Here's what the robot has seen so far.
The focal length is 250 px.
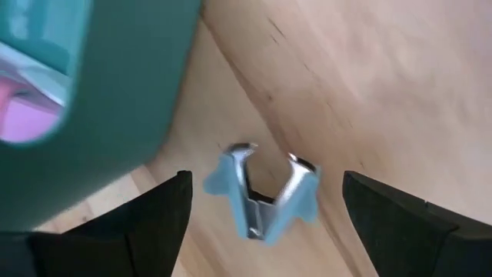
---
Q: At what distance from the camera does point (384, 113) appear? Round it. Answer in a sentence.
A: In this image, the depth of point (384, 113) is roughly 12 centimeters.
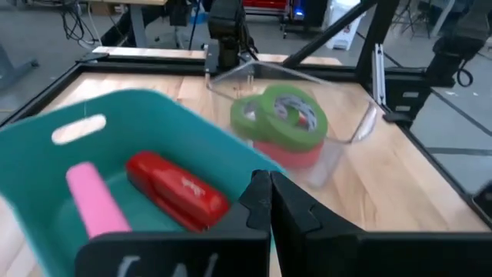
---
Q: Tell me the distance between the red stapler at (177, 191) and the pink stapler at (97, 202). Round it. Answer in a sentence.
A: A string stretched from the red stapler at (177, 191) to the pink stapler at (97, 202) would measure 8 centimeters.
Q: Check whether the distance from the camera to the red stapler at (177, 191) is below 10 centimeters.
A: no
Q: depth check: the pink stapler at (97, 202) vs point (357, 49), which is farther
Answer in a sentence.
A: In terms of distance to the camera, between the pink stapler at (97, 202) and point (357, 49) the larger belongs to point (357, 49).
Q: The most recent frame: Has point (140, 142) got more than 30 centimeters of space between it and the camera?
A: yes
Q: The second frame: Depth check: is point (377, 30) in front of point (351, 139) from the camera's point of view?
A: no
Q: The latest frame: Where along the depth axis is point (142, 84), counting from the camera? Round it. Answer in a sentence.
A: The depth of point (142, 84) is 59 centimeters.
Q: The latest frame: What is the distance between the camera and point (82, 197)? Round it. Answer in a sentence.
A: Along the camera's viewing axis, point (82, 197) is 24 centimeters out.
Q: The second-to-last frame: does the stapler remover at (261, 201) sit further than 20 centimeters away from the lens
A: no
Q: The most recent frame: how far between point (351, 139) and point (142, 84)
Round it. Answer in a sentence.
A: The real-world distance between point (351, 139) and point (142, 84) is approximately 49 centimeters.
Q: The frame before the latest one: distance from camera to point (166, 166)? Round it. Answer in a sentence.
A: The distance from the camera to point (166, 166) is 15 centimeters.
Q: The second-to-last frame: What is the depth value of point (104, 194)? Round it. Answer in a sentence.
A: Looking through the camera, point (104, 194) is about 17 centimeters away.
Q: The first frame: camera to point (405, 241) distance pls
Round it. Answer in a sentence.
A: By my estimate, point (405, 241) is 7 centimeters from the camera.
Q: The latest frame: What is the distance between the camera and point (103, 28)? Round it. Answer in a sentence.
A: Measured from the camera, point (103, 28) is 261 centimeters away.
